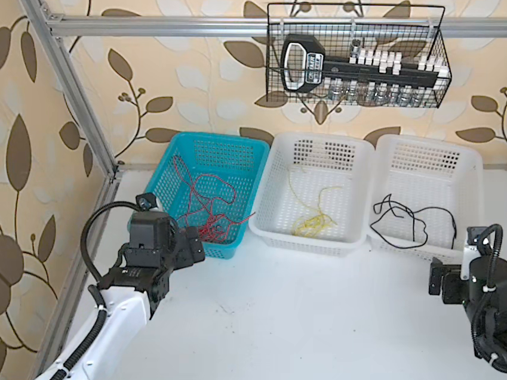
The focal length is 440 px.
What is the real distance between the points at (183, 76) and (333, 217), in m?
0.499
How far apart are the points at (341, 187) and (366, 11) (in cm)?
44.0
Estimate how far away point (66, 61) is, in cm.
100.1
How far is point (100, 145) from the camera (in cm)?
119.1
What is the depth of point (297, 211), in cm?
112.8
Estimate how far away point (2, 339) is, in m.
0.827
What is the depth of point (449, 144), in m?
1.157
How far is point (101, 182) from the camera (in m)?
1.260
